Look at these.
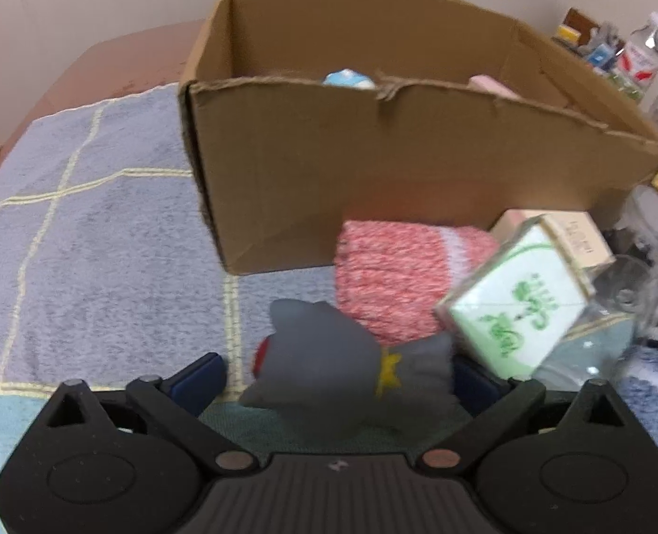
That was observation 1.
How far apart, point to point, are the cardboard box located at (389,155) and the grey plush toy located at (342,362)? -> 3 in
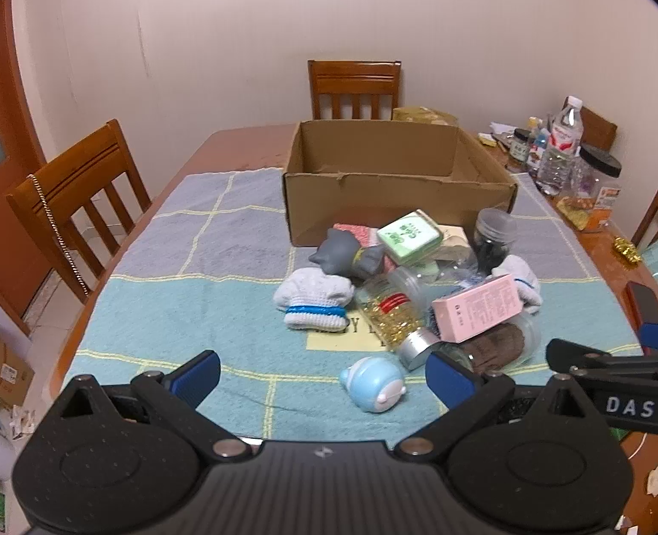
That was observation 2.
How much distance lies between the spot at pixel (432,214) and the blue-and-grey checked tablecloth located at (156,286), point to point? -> 14 in
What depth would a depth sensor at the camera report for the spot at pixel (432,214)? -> 15 in
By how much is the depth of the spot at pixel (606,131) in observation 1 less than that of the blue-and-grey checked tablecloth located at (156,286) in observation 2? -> 10 in
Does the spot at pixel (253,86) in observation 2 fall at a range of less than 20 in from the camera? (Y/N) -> N
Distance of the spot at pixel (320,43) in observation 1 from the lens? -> 11 in
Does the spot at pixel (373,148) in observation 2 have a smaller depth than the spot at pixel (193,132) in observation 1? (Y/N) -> N
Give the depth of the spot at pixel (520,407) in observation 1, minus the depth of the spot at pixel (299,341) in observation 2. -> -9 in
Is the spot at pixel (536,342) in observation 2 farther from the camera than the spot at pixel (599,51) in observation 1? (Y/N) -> N
